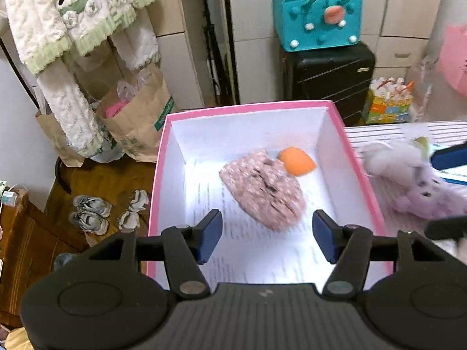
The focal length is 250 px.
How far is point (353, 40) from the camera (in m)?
0.821
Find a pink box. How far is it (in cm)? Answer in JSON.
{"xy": [160, 164], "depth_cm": 24.8}
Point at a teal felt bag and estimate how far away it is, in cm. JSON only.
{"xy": [316, 19], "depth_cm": 73.5}
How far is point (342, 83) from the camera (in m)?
0.904
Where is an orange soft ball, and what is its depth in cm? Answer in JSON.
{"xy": [296, 164], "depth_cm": 33.6}
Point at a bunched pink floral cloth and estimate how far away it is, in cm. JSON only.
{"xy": [262, 194], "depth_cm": 30.9}
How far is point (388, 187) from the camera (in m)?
0.348
